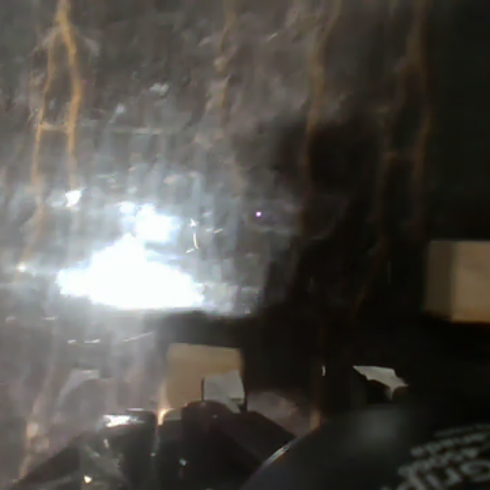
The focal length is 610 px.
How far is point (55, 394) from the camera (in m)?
0.270
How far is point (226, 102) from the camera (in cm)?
26.0
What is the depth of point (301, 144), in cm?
26.0
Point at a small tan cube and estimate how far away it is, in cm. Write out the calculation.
Position in the image: (481, 285)
Endpoints: (480, 322), (483, 241)
Size in the image = sqrt((483 - 480)^2 + (322 - 241)^2) = 81 px
True size: about 3.0 cm
Distance from the camera = focal length * true size / size in the image = 610 * 3.0 / 81 = 22.6 cm
